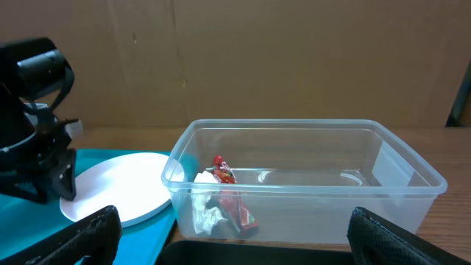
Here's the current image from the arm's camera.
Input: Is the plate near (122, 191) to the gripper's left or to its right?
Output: Looks like left.
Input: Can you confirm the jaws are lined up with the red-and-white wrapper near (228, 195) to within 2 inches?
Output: nope
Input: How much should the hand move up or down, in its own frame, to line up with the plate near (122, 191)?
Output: For the arm to point straight at the plate near (122, 191), its up/down shift in the gripper's frame is 0.18 metres down.
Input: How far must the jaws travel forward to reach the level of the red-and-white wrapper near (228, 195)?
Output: It's 0.14 metres.
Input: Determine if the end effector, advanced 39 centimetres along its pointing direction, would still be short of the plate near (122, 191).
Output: nope
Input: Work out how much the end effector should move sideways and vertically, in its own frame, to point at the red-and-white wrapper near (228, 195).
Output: It's 0.01 metres left and 0.10 metres down in the gripper's frame.
